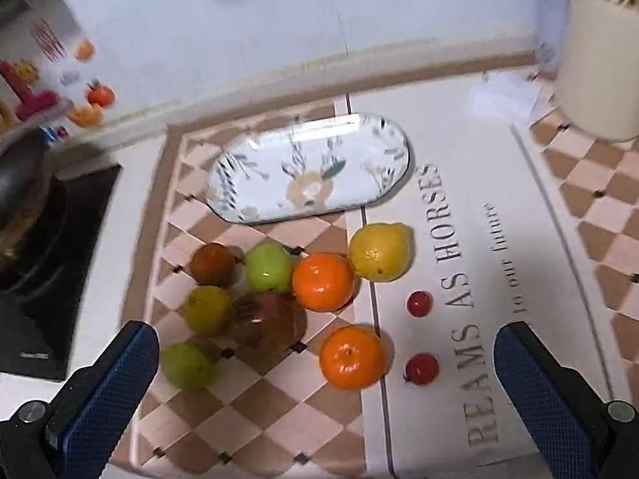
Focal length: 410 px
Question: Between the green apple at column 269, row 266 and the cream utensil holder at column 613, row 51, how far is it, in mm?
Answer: Straight line: 482 mm.

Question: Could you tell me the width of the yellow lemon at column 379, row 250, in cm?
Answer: roughly 6.9 cm

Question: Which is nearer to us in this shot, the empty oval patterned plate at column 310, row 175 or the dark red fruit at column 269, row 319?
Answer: The dark red fruit, I think.

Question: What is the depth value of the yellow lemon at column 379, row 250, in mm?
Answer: It's about 405 mm away.

